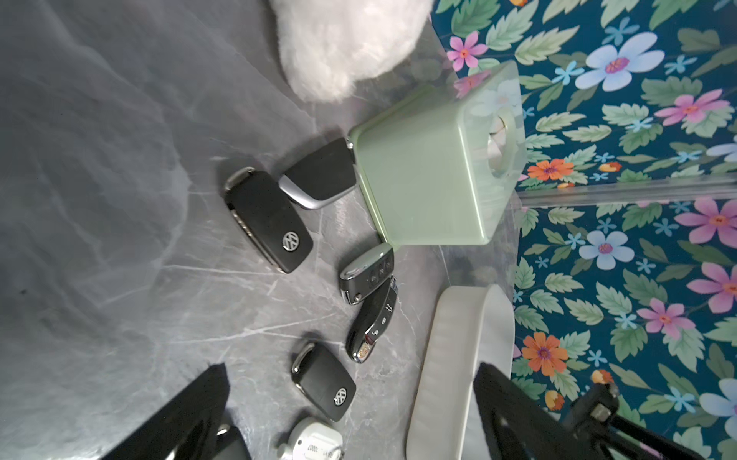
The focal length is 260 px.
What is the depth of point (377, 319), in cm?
23.3
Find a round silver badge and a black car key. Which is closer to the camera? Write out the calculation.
Round silver badge: pixel (290, 242), depth ≈ 17.1 cm
Black car key: pixel (377, 309), depth ≈ 23.6 cm
Comparison: 17.1 < 23.6
Answer: round silver badge
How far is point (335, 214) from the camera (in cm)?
22.1
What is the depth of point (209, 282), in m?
0.15
